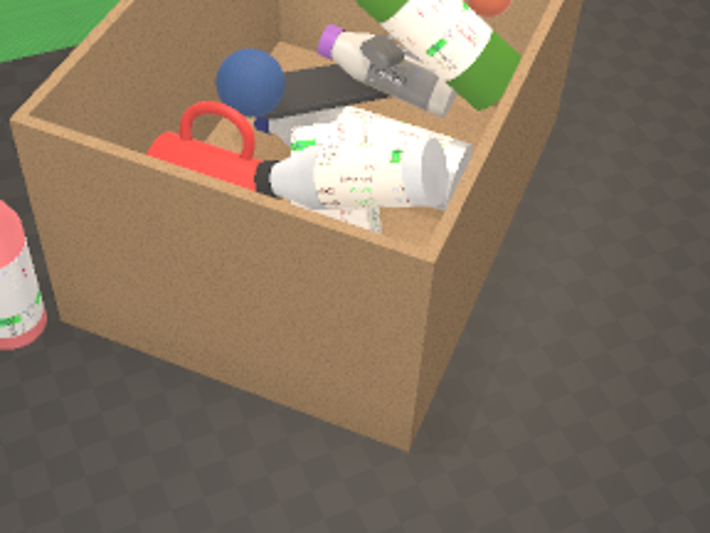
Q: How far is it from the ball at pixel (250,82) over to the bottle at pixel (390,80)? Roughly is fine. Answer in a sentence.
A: The distance of the ball at pixel (250,82) from the bottle at pixel (390,80) is about 15cm.
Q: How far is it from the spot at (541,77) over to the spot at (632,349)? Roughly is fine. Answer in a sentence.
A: The distance of the spot at (541,77) from the spot at (632,349) is about 23cm.
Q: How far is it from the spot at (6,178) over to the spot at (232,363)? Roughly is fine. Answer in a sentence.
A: The distance of the spot at (6,178) from the spot at (232,363) is about 31cm.
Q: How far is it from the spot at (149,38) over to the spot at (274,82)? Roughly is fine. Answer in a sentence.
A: The distance of the spot at (149,38) from the spot at (274,82) is about 11cm.
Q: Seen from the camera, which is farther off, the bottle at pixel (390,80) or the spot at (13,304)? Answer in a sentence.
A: Between the bottle at pixel (390,80) and the spot at (13,304), the greater distance from the camera belongs to the bottle at pixel (390,80).
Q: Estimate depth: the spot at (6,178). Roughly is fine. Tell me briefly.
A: The depth of the spot at (6,178) is 102cm.
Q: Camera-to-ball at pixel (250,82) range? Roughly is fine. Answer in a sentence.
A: Seen from the camera, the ball at pixel (250,82) lies at a depth of 91cm.
